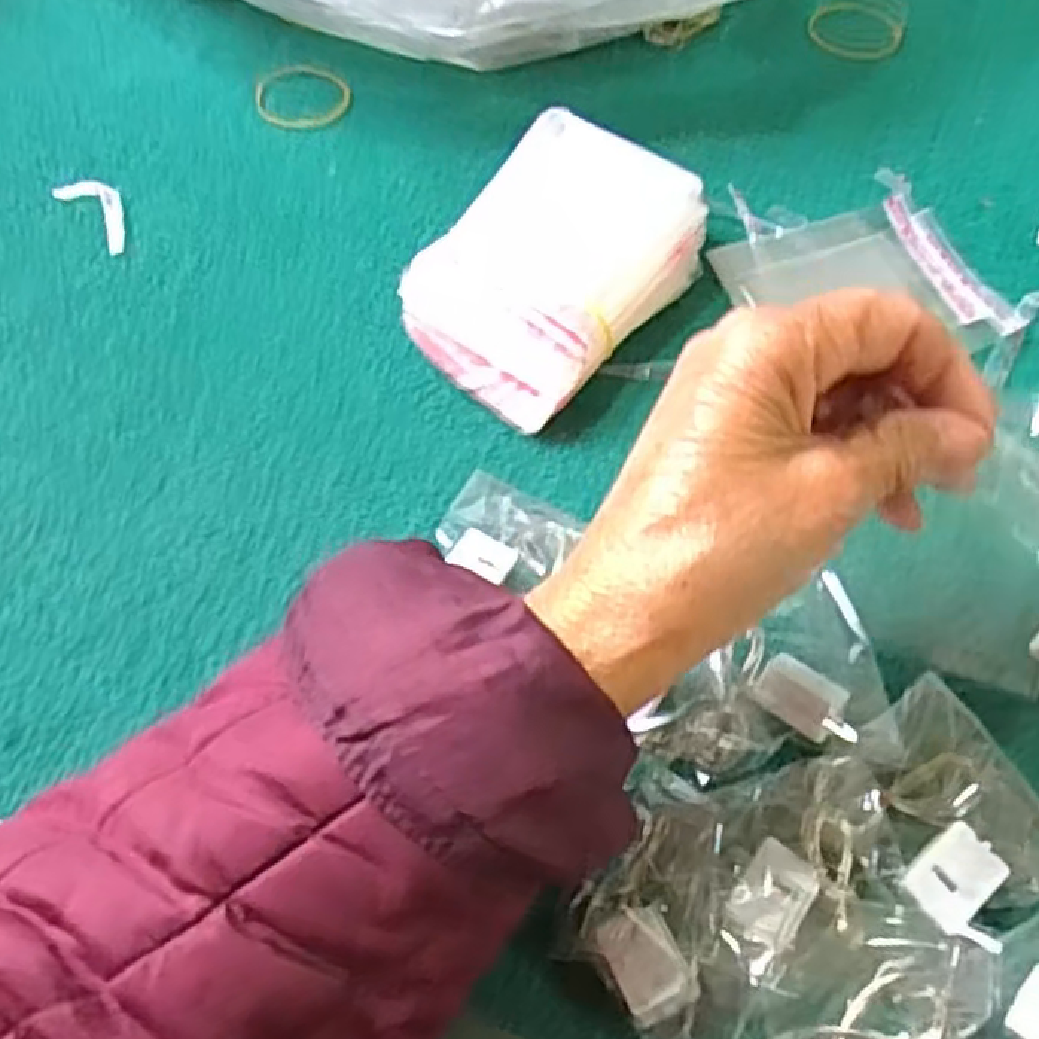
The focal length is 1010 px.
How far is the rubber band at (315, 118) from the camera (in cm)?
47.6
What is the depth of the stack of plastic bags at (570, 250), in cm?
39.8
